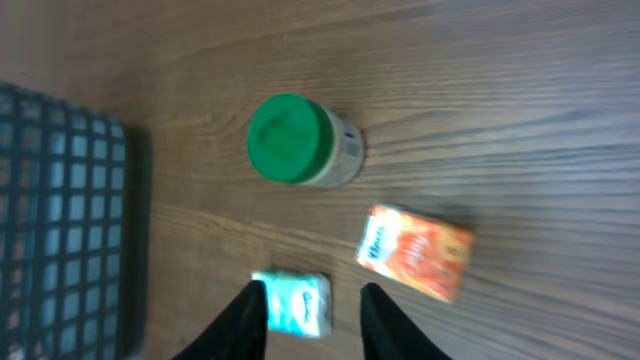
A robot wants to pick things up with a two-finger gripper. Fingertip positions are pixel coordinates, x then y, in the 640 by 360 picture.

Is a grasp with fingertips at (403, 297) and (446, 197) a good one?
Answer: Yes

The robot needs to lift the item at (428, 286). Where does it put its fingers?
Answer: [[403, 289], [431, 201]]

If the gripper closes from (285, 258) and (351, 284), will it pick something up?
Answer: No

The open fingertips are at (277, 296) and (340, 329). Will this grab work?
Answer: Yes

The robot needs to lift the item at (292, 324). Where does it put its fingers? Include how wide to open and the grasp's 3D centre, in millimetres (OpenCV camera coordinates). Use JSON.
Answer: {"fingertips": [[297, 253], [305, 345]], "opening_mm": 86, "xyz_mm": [-15, 115, 310]}

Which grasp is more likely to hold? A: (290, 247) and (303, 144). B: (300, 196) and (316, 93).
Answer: B

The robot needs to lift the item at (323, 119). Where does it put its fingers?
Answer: [[290, 194], [318, 92]]

